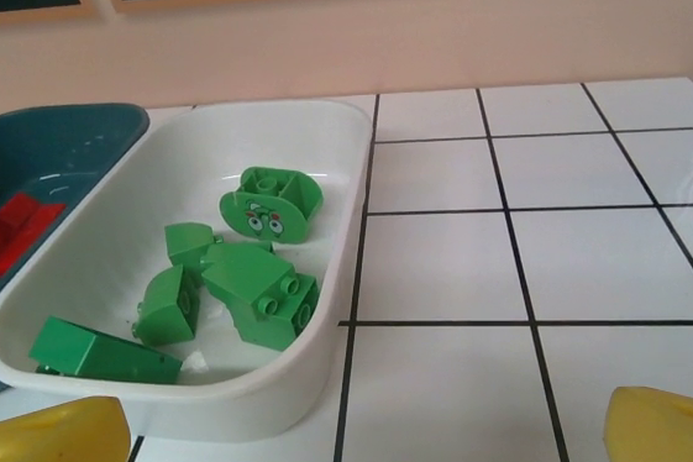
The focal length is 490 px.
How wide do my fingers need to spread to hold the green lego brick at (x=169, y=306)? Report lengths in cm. 3.2cm
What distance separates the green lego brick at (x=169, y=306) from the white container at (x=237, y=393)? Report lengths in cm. 9.9cm
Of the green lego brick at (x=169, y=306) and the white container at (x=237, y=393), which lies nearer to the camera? the white container
